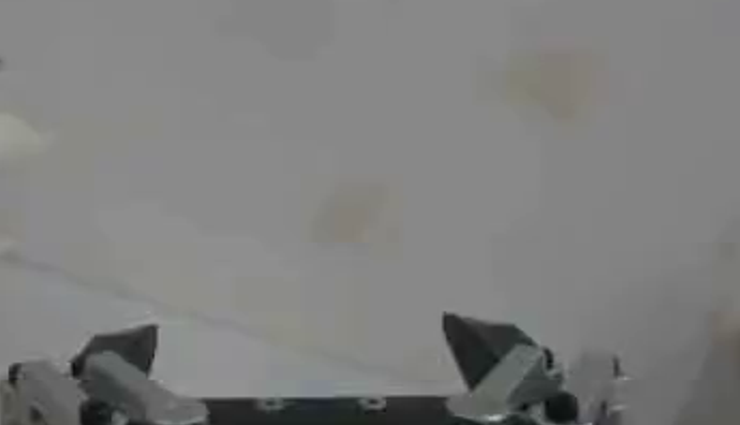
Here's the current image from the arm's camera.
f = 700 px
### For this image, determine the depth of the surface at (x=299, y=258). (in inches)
Looks like 27.0 in.

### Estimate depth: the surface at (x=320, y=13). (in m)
Estimated at 0.642 m.

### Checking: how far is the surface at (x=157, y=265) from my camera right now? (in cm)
Looks like 67.4 cm.

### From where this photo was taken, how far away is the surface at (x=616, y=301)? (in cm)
About 72.1 cm.

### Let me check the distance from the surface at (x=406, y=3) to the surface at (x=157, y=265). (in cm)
Looks like 34.6 cm.

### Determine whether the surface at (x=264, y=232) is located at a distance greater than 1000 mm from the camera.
no

